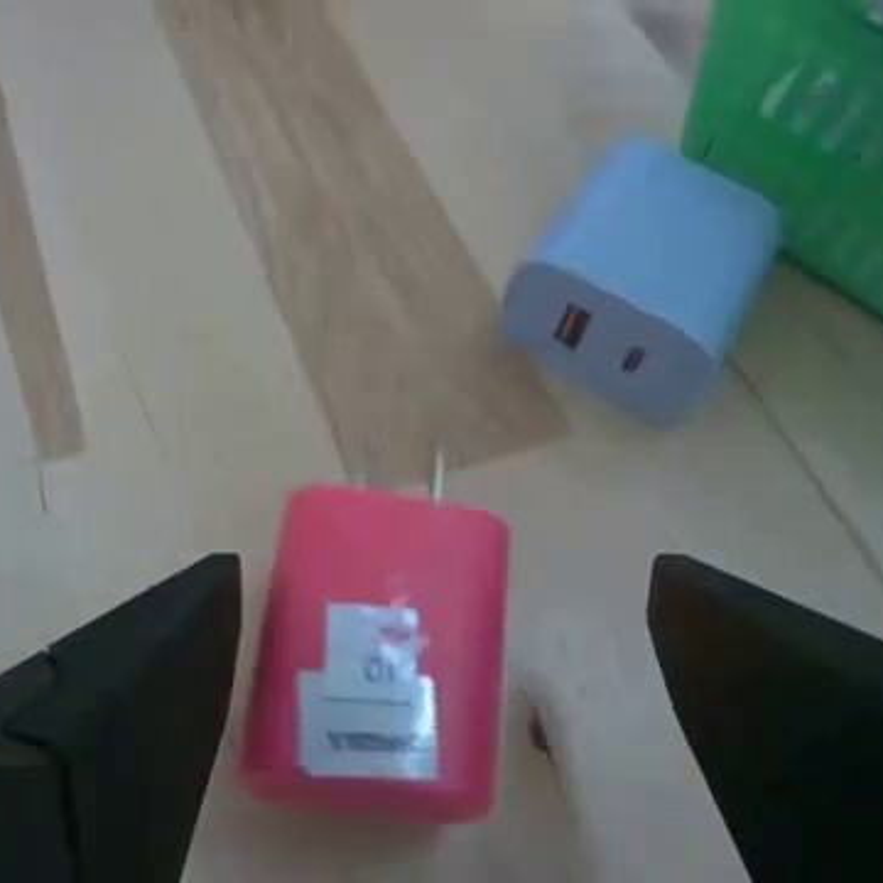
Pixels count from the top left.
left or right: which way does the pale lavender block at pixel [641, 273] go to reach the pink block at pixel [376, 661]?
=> Left
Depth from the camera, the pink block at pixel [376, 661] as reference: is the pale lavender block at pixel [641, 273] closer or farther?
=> Farther
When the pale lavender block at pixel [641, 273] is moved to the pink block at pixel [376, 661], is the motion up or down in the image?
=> Down
